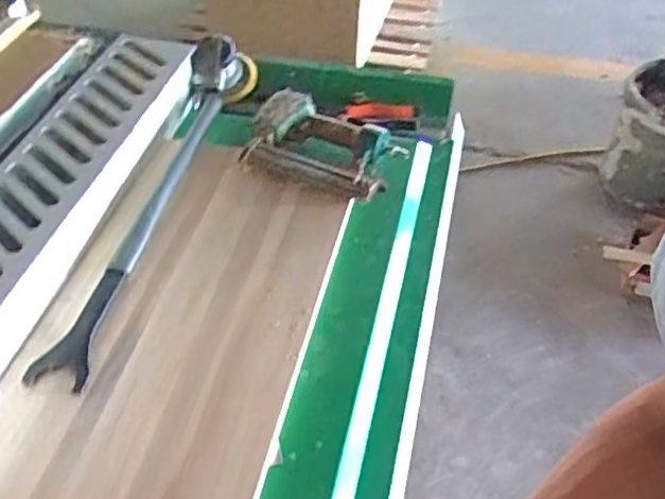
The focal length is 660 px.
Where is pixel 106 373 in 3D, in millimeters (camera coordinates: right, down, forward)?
(-247, 135, 717)

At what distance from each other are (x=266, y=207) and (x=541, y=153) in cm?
164.1

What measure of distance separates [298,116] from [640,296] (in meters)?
1.264

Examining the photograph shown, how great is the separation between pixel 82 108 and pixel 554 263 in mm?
1448

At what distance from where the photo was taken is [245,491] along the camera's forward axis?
647 mm

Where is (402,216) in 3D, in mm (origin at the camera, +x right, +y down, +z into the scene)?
(98, -47, 926)

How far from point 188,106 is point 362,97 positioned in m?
0.297

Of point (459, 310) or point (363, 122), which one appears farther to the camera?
point (459, 310)

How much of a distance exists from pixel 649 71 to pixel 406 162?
4.561 feet

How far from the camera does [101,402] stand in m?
0.713

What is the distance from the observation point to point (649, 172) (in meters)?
1.964

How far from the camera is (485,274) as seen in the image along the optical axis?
186.3 centimetres

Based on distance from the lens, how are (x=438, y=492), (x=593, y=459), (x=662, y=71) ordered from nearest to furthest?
(x=593, y=459), (x=438, y=492), (x=662, y=71)

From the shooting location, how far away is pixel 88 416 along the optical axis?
70.9cm

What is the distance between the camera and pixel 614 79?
8.275 feet

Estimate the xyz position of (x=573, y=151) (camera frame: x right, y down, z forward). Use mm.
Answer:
(845, -345, 2326)

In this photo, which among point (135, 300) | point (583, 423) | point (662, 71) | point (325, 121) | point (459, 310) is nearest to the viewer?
point (135, 300)

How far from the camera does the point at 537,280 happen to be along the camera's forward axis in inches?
73.63

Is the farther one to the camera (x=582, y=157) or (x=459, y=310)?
(x=582, y=157)

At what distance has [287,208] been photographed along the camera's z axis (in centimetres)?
91.7

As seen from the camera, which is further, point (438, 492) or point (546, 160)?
point (546, 160)

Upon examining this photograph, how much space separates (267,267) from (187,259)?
0.331ft

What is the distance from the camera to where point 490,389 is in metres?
1.602
